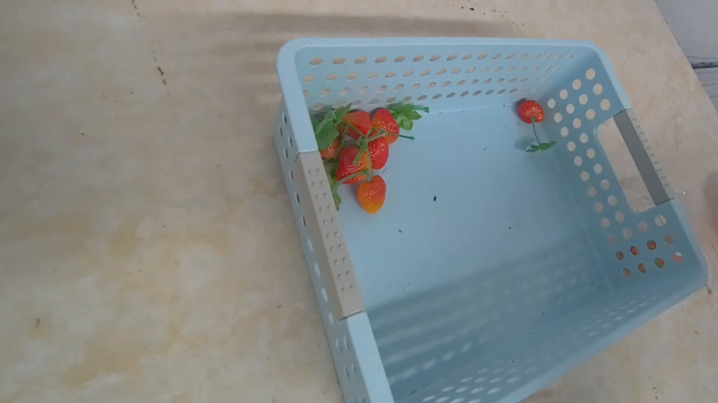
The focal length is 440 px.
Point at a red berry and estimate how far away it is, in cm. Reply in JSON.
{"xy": [529, 108], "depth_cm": 41.2}
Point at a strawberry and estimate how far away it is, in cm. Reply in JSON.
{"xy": [370, 193], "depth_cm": 30.1}
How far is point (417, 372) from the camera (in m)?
0.29
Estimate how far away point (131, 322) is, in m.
0.23
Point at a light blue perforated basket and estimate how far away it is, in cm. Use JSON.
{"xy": [507, 268], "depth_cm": 35.3}
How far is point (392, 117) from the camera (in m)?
0.33
